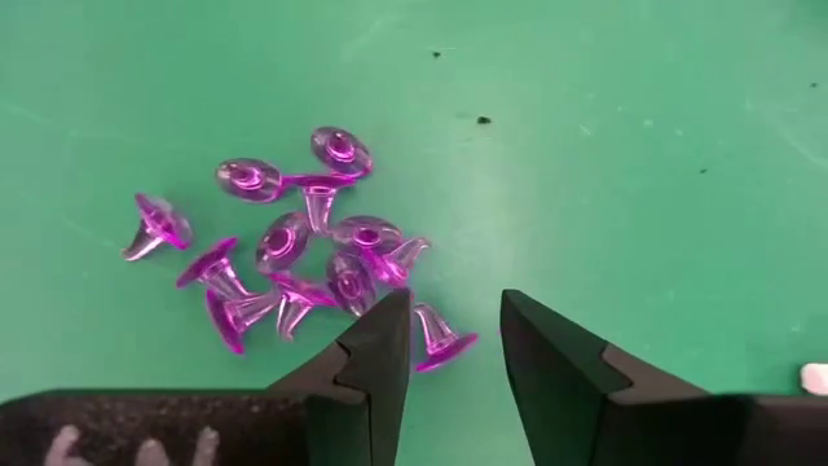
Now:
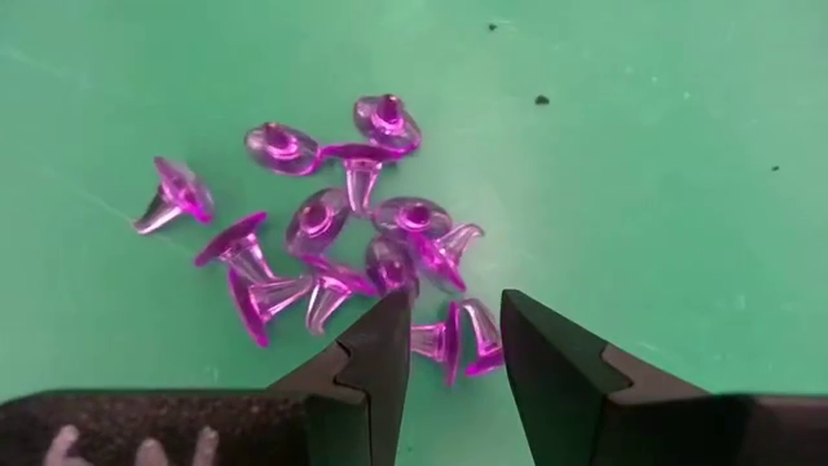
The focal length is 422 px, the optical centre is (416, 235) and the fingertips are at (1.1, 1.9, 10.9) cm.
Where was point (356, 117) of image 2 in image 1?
[313, 145]
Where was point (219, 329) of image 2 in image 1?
[200, 340]
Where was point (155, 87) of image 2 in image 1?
[133, 129]
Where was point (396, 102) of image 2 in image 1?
[346, 136]
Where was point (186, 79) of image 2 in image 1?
[161, 120]
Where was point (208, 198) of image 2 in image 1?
[186, 226]
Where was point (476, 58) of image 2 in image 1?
[422, 85]
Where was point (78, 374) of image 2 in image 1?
[75, 379]
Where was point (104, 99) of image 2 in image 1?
[89, 143]
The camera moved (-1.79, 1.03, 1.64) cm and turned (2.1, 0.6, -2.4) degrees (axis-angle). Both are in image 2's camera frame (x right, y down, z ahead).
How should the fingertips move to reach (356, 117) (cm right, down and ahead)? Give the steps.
Same point in image 1: (313, 145)
Lens distortion: small
With the camera's turn undone = (313, 145) rotated by (-2.1, -0.6, 2.4) degrees = (313, 157)
Parallax in x = 313 - 356 = -43 px
Pixels from centre = 313 - 416 = -103 px
Depth = (focal length * move right - pixels from centre * move ahead) / parallax = (422 * (-1.79) - (-103) * 1.64) / (-43) = (-755.38 - (-168.92)) / (-43) = -586.46 / (-43) = 13.6 cm
Right of the camera = (x - centre x) * depth / focal length = (356 - 416) * 13.6 / 422 = -1.9 cm
Down from the camera = (y - centre y) * depth / focal length = (117 - 235) * 13.6 / 422 = -3.8 cm
Offset = (right, down, depth) - fingertips = (-1.9, -3.8, 13.6) - (1.1, 1.9, 10.9) = (-3.0, -5.7, 2.7) cm
Between the fingers? no
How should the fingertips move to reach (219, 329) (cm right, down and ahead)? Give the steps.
Same point in image 1: (200, 340)
Lens distortion: small
With the camera's turn undone = (200, 340) rotated by (-2.1, -0.6, 2.4) degrees = (188, 348)
Parallax in x = 188 - 219 = -31 px
Pixels from centre = 188 - 416 = -228 px
Depth = (focal length * move right - pixels from centre * move ahead) / parallax = (422 * (-1.79) - (-228) * 1.64) / (-31) = (-755.38 - (-373.92)) / (-31) = -381.46 / (-31) = 12.3 cm
Right of the camera = (x - centre x) * depth / focal length = (219 - 416) * 12.3 / 422 = -5.7 cm
Down from the camera = (y - centre y) * depth / focal length = (329 - 235) * 12.3 / 422 = 2.7 cm
Offset = (right, down, depth) - fingertips = (-5.7, 2.7, 12.3) - (1.1, 1.9, 10.9) = (-6.8, 0.8, 1.4) cm
Between the fingers? no
